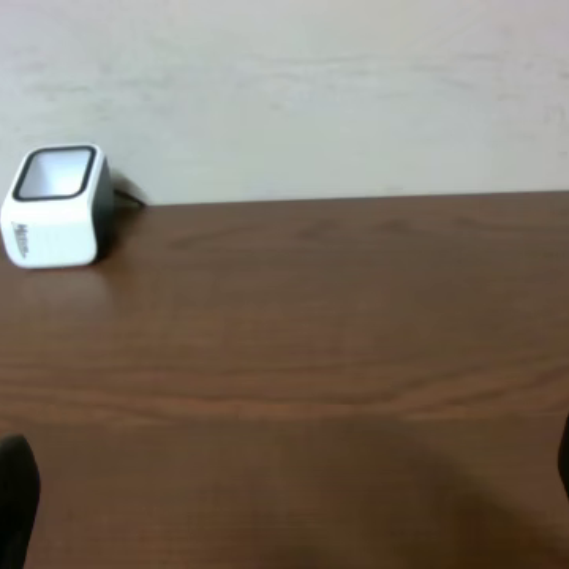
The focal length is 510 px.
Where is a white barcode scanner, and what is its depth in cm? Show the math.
Position in the image: (56, 220)
Edges: (2, 206), (113, 206)
Span in pixels = 113 - 2 = 111 px
True span ~ 10.3 cm
Depth = focal length * true span / span in pixels = 510 * 10.3 / 111 = 47.3 cm
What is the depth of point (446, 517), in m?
0.255
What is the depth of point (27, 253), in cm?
48.6
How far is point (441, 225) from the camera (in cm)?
53.4
